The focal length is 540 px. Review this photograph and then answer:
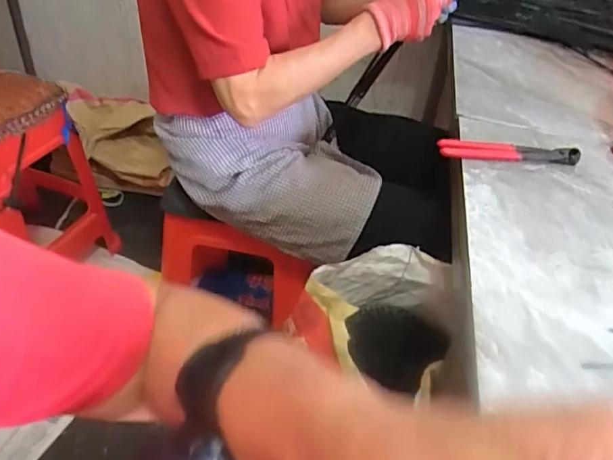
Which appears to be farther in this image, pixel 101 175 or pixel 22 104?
pixel 101 175

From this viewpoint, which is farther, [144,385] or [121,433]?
[121,433]

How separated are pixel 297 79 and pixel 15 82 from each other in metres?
0.850

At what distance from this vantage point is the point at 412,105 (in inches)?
61.79

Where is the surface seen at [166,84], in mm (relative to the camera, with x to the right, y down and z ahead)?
(-238, -248, 915)

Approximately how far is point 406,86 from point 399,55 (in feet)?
0.364

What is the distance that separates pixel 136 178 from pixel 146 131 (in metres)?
0.161

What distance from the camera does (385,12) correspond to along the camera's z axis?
0.768 metres

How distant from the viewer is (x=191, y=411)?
0.268 meters

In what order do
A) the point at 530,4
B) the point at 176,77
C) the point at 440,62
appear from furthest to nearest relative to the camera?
the point at 440,62 → the point at 530,4 → the point at 176,77

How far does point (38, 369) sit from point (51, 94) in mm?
1239

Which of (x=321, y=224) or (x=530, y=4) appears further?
(x=530, y=4)

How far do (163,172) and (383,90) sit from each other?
745 millimetres

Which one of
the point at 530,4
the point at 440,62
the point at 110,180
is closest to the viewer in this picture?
the point at 530,4

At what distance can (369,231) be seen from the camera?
1.025 m

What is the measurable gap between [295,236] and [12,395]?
701 millimetres

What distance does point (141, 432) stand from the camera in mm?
1221

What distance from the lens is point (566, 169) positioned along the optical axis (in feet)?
2.494

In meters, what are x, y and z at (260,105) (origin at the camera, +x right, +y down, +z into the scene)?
(-0.067, -0.182, 0.786)

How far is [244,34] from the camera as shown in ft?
2.488

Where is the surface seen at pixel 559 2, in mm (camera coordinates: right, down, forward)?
(562, -505, 1185)

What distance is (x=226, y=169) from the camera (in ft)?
3.025

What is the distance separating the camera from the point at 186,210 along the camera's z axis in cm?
105.3
